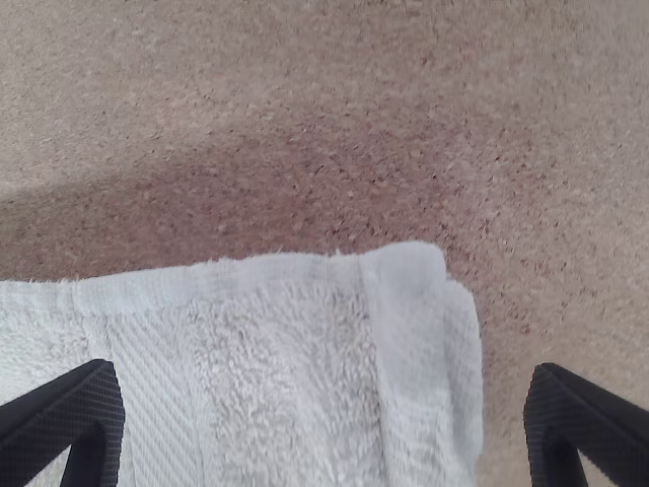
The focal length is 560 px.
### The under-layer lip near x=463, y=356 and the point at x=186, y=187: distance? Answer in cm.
8.4 centimetres.

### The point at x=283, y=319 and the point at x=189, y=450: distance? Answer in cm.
4.7 centimetres.

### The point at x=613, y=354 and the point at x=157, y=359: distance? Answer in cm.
12.7 centimetres.

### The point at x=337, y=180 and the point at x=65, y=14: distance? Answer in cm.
9.9 centimetres.

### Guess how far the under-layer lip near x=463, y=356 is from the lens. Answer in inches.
5.5 inches.

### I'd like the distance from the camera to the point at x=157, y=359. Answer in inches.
5.5 inches.

